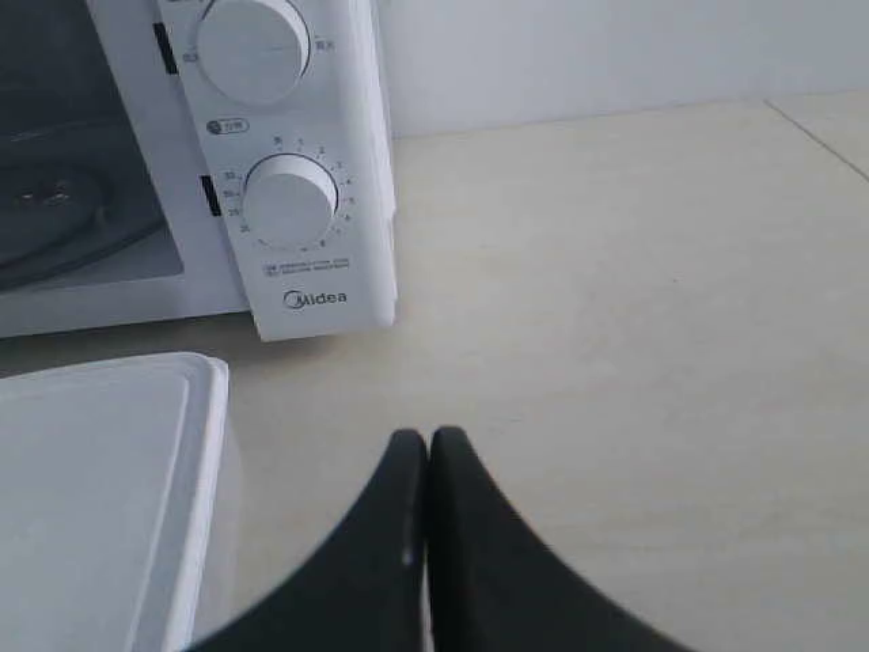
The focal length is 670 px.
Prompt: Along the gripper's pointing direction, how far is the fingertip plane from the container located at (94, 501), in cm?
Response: It's 11.8cm.

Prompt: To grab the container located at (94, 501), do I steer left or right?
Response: Left for the container located at (94, 501).

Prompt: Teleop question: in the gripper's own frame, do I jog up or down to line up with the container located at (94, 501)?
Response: Move the gripper down.

